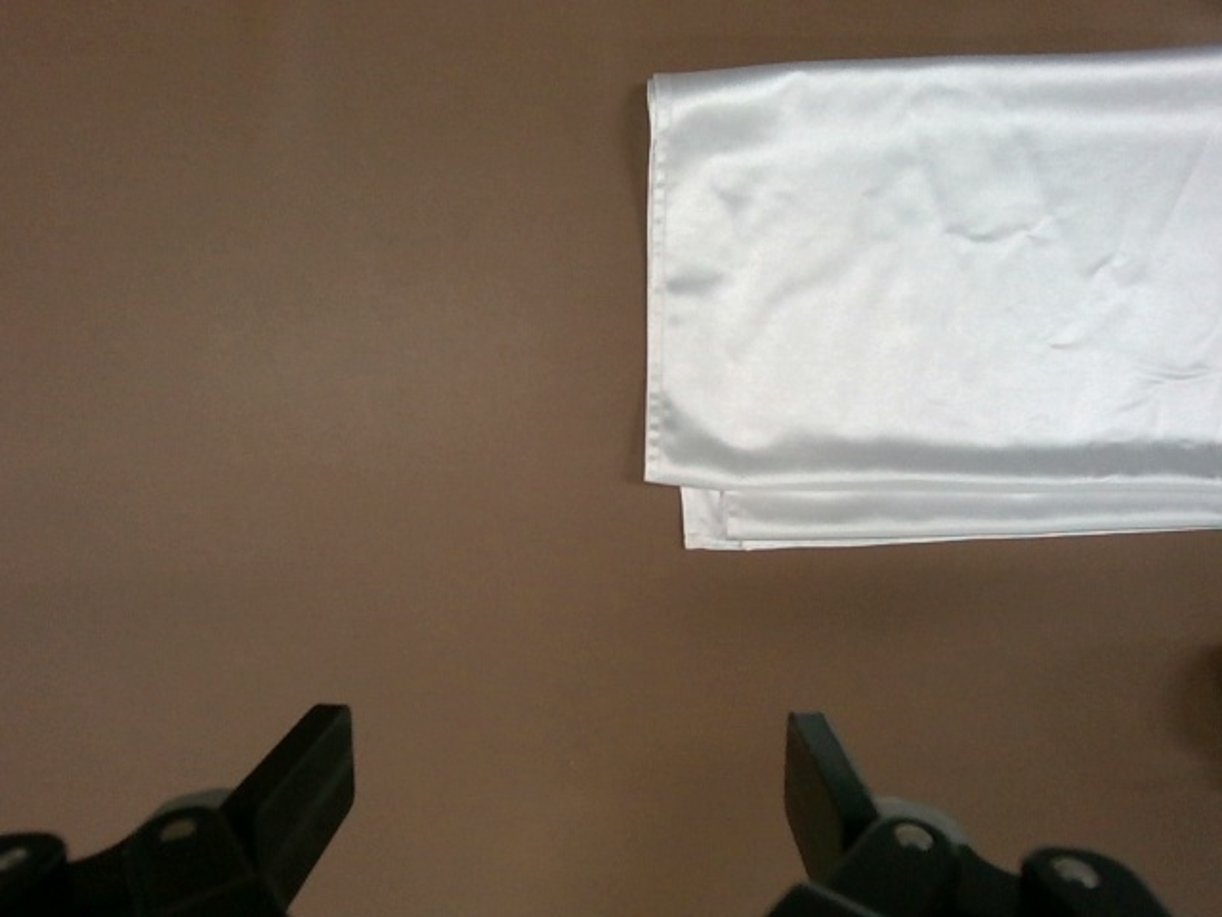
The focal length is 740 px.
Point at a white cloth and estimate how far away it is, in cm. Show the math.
Location: (936, 276)
Edges: (925, 59), (944, 538)
Size in the image = √((944 − 925)² + (538 − 59)²) = 479 px
Physical size ≈ 36.0 cm
Distance from the camera = focal length × physical size ÷ size in the image = 740 × 36.0 ÷ 479 = 55.6 cm
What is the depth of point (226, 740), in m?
0.60
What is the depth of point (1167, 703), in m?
0.58
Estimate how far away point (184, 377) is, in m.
0.58
